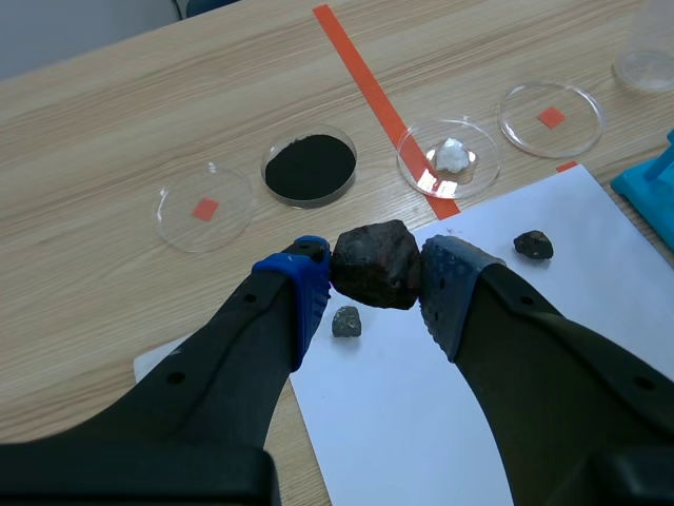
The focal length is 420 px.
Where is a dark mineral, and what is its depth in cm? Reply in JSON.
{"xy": [375, 263], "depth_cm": 12.9}
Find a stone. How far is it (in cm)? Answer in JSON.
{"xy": [348, 318], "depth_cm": 29.8}
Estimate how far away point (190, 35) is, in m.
0.489
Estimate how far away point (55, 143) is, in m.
0.430
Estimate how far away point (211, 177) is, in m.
0.389
